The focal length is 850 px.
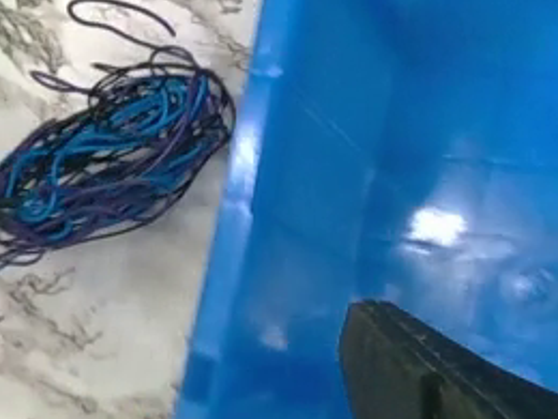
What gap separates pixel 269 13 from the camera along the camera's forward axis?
233mm

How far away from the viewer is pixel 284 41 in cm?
23.1

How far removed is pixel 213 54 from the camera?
36.2 centimetres

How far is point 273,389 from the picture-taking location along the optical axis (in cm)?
26.0

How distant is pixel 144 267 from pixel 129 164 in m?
0.048

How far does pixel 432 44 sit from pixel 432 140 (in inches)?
1.49

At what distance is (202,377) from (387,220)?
12.8 cm

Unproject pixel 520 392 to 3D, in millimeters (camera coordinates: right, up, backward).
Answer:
(27, -21, -102)

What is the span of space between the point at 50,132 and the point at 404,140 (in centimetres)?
14.0

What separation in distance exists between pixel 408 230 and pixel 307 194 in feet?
0.232

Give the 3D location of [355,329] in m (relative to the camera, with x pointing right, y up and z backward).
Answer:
(0.013, -0.022, -0.155)

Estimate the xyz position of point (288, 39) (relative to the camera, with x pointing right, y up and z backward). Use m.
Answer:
(0.002, 0.046, -0.231)

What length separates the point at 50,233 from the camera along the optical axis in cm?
32.9

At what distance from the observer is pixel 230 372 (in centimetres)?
22.8

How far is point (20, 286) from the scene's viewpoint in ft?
1.220

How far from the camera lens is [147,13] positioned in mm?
376

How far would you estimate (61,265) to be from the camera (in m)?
0.367
